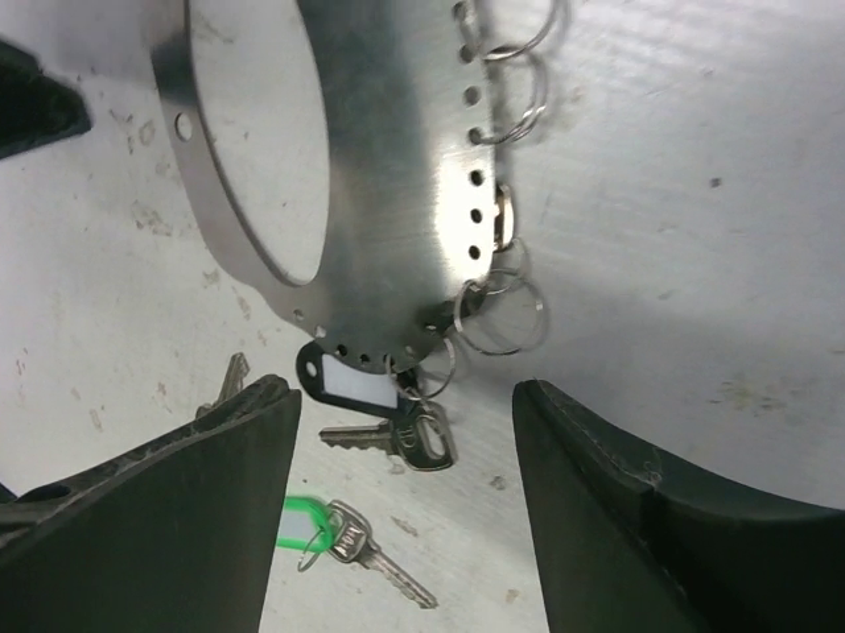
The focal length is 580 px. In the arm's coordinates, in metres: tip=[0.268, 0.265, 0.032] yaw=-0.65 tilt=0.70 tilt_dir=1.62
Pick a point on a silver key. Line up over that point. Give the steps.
Silver key: pixel (354, 547)
Where the gripper would land: (446, 349)
Gap right in the picture ~ -0.035 m
Gap up in the picture ~ -0.089 m
Picture right, in the arm's axes = (cos(yaw), sin(yaw)) = (cos(-0.65), sin(-0.65)) = (0.796, -0.605)
Picture up, in the arm's axes = (-sin(yaw), cos(yaw)) = (0.605, 0.796)
Move = gap right * picture right + gap up * picture up = -0.035 * (0.796, -0.605) + (-0.089) * (0.605, 0.796) = (-0.082, -0.050) m
Goal = tip + move = (0.268, 0.265) + (-0.082, -0.050) = (0.186, 0.215) m
Length of the move = sqrt((-0.082)**2 + (-0.050)**2) = 0.096 m
Lined up already (within 0.02 m)? 0.096 >= 0.02, so no
